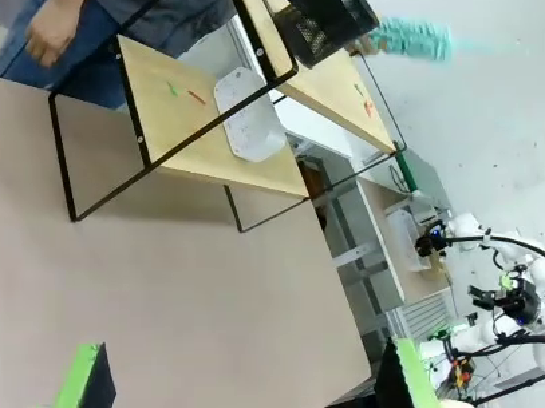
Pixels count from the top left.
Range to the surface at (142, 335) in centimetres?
62.3 cm
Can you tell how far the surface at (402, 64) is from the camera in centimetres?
307.6 cm
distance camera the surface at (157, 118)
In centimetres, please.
58.7 cm
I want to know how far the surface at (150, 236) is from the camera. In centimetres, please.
72.6 cm
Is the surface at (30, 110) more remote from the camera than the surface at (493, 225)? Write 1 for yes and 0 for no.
0
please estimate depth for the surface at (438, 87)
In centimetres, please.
352.5 cm
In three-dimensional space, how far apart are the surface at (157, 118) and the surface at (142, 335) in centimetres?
29.0 cm
